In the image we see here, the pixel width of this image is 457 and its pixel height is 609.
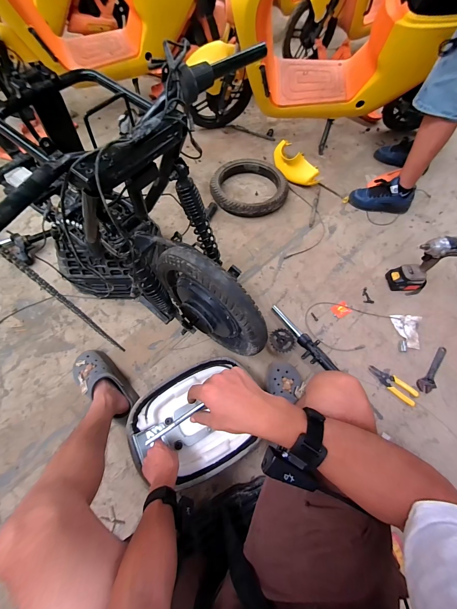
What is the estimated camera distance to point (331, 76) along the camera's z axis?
1.221 m

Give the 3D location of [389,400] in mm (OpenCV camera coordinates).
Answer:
(520, 309, 818)

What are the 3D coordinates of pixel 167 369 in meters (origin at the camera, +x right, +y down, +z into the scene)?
(-0.205, 0.218, 0.846)

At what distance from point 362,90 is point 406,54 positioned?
198mm

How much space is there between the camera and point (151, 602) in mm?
321

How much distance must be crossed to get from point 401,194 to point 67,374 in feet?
4.954

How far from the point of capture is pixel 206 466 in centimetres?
64.4

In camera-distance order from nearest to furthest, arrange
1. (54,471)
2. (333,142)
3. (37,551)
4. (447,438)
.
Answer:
(37,551) < (54,471) < (447,438) < (333,142)

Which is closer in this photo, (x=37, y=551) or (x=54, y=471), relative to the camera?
(x=37, y=551)

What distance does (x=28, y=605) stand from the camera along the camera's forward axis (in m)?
0.320

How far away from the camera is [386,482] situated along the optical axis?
0.946 ft

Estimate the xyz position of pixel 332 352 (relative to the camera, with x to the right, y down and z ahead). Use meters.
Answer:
(0.366, 0.170, 0.889)

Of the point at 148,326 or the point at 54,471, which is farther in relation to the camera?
the point at 148,326

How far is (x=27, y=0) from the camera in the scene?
3.607ft

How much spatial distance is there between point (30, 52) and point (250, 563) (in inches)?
82.16

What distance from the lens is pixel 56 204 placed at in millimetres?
823

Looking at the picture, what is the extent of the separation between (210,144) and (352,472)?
163.4 cm

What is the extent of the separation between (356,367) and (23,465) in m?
1.047

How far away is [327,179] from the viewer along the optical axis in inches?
51.55

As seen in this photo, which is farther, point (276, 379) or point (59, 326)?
point (59, 326)

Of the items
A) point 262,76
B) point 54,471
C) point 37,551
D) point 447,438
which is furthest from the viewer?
point 262,76

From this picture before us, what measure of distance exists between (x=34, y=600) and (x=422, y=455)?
94.6cm

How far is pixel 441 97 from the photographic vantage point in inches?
33.98
